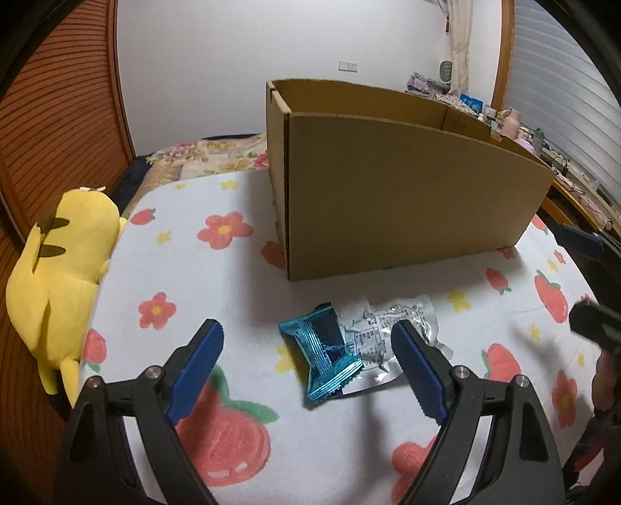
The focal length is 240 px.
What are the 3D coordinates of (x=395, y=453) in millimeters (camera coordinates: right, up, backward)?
(51, -114, -97)

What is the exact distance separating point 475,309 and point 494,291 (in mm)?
42

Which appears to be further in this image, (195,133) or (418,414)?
(195,133)

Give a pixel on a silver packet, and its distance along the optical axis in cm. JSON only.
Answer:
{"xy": [371, 338], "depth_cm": 13.4}

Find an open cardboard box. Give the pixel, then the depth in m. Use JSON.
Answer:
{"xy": [408, 194], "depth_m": 0.136}

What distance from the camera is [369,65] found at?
4.942ft

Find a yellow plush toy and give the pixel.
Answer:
[58, 280]

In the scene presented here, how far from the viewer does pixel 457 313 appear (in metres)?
0.167

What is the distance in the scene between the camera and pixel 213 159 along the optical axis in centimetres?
93.9

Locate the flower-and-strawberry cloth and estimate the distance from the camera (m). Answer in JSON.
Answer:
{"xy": [217, 280], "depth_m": 0.180}

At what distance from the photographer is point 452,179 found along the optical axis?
0.131 m

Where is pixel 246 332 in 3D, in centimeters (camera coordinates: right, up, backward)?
(-4.2, -5.0, -15.1)

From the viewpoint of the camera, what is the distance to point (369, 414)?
11.6cm

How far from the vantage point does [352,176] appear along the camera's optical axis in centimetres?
12.1

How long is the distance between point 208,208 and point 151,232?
7.0 cm

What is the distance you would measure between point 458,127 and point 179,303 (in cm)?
44.1

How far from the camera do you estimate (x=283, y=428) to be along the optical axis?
0.109 m

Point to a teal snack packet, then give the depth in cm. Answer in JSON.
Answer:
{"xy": [326, 357], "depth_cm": 12.9}

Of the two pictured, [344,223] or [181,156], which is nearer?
[344,223]

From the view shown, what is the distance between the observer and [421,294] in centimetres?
16.5

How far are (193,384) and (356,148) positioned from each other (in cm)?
12.9

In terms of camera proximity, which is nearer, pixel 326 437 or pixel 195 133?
pixel 326 437
